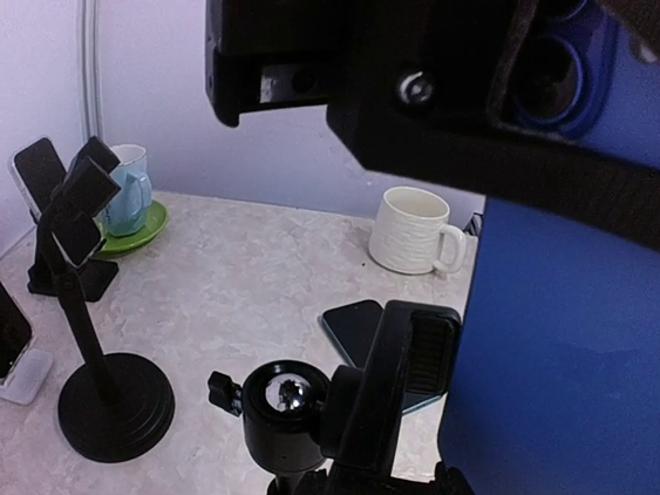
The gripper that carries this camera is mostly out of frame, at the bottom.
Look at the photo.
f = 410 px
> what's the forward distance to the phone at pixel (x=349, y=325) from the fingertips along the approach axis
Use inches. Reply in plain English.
Along the tool axis, the phone at pixel (x=349, y=325) sits beyond the tool tip by 12.3 in.
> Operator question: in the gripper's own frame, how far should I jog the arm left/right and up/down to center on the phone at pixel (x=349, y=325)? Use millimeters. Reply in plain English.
Aligning the claw with the phone at pixel (x=349, y=325) in the tool frame takes 28 mm to the left and 148 mm down.
